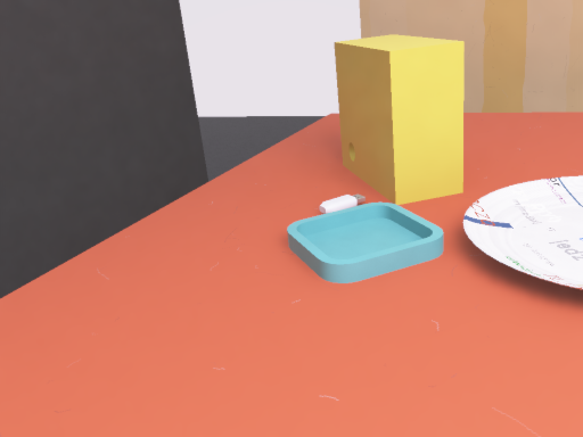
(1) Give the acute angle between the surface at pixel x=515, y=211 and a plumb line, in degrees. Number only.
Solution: 71
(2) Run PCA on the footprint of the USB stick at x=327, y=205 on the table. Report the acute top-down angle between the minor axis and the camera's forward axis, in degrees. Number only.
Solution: 31
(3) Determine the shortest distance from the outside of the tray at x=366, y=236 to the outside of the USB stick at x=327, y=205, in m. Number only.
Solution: 0.027
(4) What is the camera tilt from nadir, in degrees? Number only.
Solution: 69
